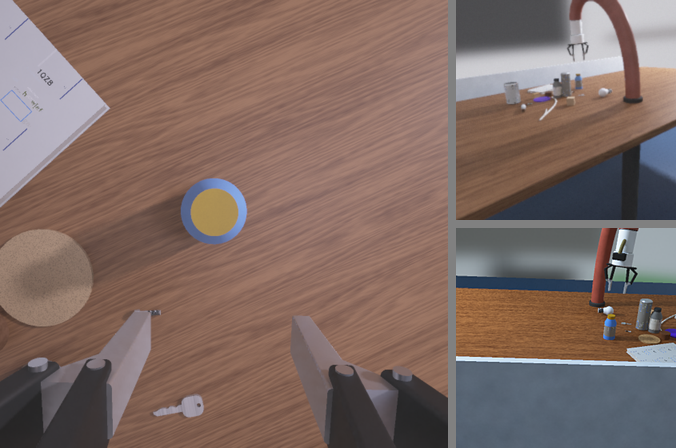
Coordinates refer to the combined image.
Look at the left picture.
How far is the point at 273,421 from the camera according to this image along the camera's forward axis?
1.056 ft

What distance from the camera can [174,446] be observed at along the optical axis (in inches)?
12.55

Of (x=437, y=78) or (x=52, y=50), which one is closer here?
(x=52, y=50)

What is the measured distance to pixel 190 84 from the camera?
30.0 cm

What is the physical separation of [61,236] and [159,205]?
9.0 centimetres

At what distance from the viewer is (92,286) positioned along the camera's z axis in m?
0.31

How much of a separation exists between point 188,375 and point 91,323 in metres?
0.10

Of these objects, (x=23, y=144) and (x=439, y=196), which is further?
(x=439, y=196)

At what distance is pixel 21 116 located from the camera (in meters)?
0.28

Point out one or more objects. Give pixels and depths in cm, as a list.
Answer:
- bolt [152, 312]: 30.5 cm
- key [184, 407]: 31.4 cm
- coaster [44, 277]: 30.0 cm
- bottle [214, 211]: 21.0 cm

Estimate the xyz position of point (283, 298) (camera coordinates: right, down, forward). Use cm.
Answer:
(5.6, 7.0, 31.5)

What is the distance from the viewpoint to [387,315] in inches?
12.65

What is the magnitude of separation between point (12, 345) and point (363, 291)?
0.33 metres

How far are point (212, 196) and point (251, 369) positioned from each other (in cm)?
19.2

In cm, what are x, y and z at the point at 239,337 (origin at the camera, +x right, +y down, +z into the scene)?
(1.4, 10.6, 31.6)

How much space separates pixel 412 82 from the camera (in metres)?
0.31

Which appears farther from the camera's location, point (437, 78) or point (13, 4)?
point (437, 78)

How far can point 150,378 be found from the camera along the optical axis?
1.030 ft
